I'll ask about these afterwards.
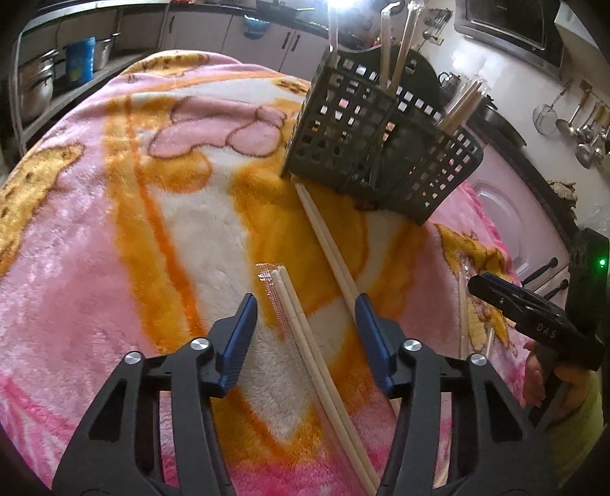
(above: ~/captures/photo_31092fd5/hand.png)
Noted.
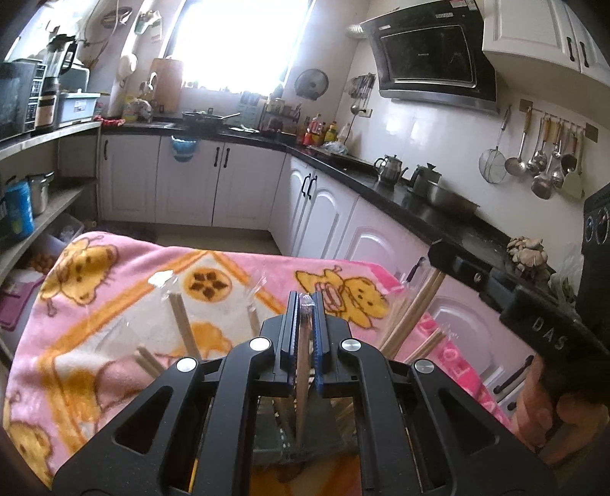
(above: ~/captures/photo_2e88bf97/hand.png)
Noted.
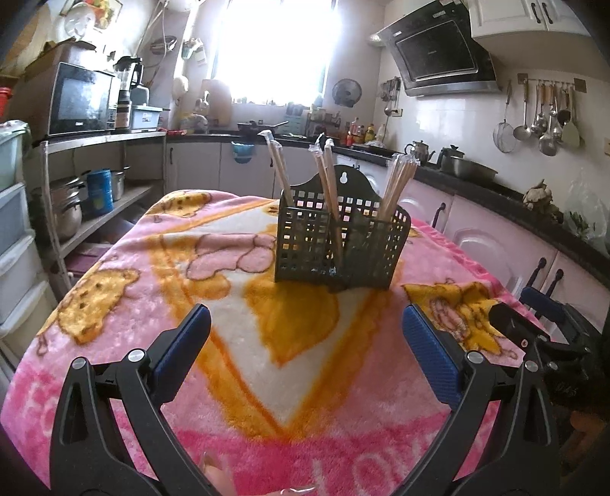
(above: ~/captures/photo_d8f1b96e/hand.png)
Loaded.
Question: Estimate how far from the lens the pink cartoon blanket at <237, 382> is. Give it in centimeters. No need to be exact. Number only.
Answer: 18

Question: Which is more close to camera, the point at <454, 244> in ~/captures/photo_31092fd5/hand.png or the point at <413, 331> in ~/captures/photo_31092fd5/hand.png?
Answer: point at <413, 331> in ~/captures/photo_31092fd5/hand.png

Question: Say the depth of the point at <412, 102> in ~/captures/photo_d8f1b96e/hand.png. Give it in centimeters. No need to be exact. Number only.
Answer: 148

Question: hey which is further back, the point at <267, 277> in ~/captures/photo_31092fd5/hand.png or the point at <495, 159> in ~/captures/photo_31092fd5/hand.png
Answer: point at <495, 159> in ~/captures/photo_31092fd5/hand.png

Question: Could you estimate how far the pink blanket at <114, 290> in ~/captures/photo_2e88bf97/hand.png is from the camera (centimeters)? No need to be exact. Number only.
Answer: 30

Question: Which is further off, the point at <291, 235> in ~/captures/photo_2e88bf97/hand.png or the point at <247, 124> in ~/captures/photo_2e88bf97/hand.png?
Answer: point at <247, 124> in ~/captures/photo_2e88bf97/hand.png

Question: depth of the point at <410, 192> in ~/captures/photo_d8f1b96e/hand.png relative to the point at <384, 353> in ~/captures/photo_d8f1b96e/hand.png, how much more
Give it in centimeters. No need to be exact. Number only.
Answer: 61

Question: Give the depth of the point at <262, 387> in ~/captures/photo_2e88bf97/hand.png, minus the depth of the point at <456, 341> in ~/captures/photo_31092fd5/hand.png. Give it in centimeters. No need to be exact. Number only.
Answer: -10

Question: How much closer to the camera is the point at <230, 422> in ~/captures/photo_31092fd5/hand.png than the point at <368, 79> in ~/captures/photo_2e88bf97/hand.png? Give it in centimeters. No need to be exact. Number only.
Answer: 143

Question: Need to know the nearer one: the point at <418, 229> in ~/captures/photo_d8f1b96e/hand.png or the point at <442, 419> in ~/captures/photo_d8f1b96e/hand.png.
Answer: point at <442, 419> in ~/captures/photo_d8f1b96e/hand.png

